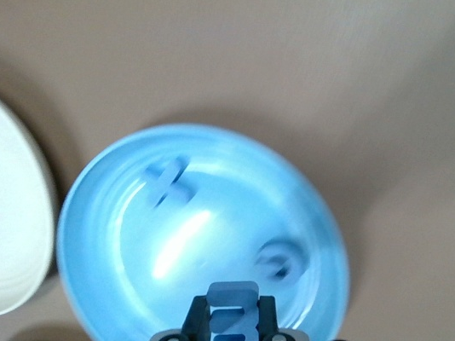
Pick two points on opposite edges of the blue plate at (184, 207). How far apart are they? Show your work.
Actual span ≈ 19.8 cm
Edge pixels: (57, 241), (339, 233)
Apparent span = √((339 − 57)² + (241 − 233)²) = 282 px
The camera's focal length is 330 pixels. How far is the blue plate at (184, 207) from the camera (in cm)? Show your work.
Depth = focal length × actual span / apparent span = 330 × 19.8 / 282 = 23.2 cm
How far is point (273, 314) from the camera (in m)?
0.138
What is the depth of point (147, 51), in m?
0.214
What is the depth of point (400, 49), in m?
0.186
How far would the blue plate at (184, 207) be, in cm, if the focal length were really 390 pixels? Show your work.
Depth = focal length × actual span / apparent span = 390 × 19.8 / 282 = 27.4 cm
